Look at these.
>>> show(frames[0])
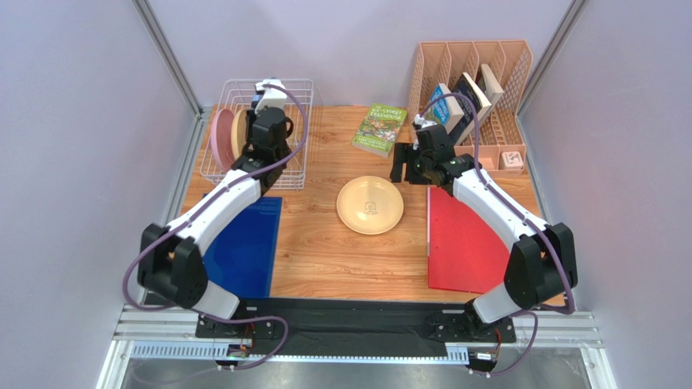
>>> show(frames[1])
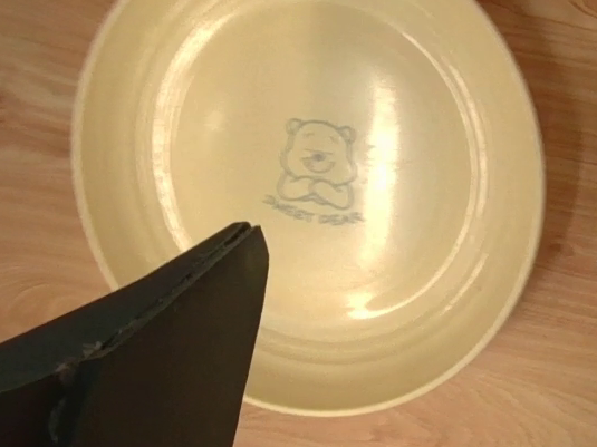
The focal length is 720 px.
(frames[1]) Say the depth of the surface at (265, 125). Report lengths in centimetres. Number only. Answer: 31.2
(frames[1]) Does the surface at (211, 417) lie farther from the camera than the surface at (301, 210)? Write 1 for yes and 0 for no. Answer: 0
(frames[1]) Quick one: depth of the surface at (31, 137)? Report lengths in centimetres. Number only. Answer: 37.1
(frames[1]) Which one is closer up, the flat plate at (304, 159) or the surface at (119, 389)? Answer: surface at (119, 389)
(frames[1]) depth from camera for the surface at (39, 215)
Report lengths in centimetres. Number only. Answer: 38.0
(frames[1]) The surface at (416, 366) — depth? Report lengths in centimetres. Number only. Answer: 29.1
